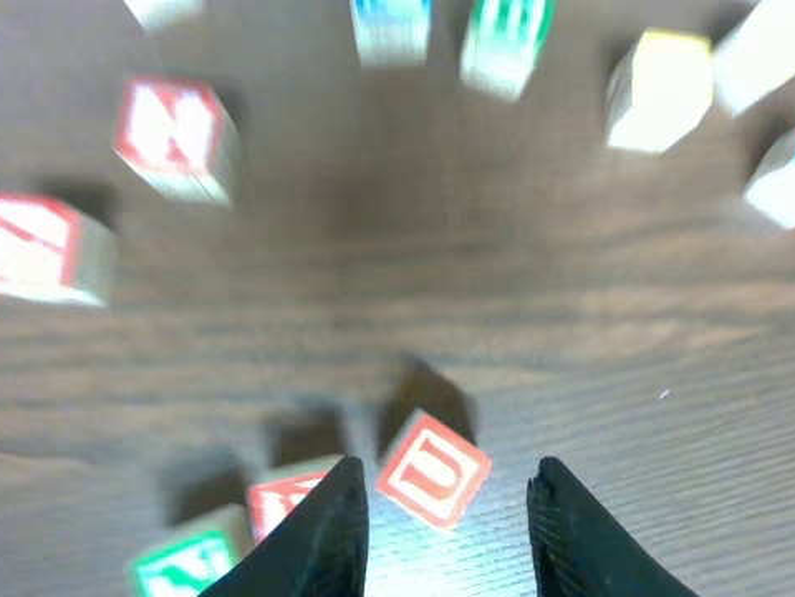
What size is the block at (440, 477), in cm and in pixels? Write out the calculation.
Actual size ≈ 3.3 cm
Endpoints: (392, 446), (471, 498)
Apparent size = √((471 - 392)² + (498 - 446)²) = 95 px
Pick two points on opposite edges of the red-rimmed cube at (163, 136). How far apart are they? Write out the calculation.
Actual size ≈ 4.2 cm
Endpoints: (118, 130), (238, 148)
Apparent size = √((238 - 118)² + (148 - 130)²) = 121 px
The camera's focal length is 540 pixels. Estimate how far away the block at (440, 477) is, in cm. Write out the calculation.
Distance = focal length × actual size / apparent size = 540 × 3.3 / 95 = 18.8 cm
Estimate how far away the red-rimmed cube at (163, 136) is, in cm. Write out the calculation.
Distance = focal length × actual size / apparent size = 540 × 4.2 / 121 = 18.7 cm
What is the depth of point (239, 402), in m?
0.210
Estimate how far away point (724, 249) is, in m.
0.246
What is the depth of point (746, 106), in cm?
25.8
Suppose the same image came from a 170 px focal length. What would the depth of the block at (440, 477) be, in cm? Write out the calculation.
Distance = focal length × actual size / apparent size = 170 × 3.3 / 95 = 5.9 cm
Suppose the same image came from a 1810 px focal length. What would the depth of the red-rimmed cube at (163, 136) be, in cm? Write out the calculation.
Distance = focal length × actual size / apparent size = 1810 × 4.2 / 121 = 62.8 cm
